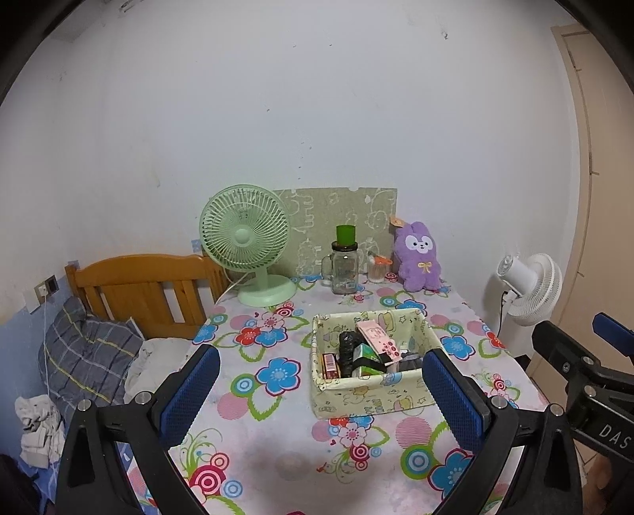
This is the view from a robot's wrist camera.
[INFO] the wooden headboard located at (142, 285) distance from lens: 77.7 cm
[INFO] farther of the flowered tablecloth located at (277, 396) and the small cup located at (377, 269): the small cup
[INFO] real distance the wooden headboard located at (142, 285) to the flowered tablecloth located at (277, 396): 76.3 cm
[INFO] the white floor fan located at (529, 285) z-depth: 63.4 cm
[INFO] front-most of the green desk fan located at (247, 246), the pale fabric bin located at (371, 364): the pale fabric bin
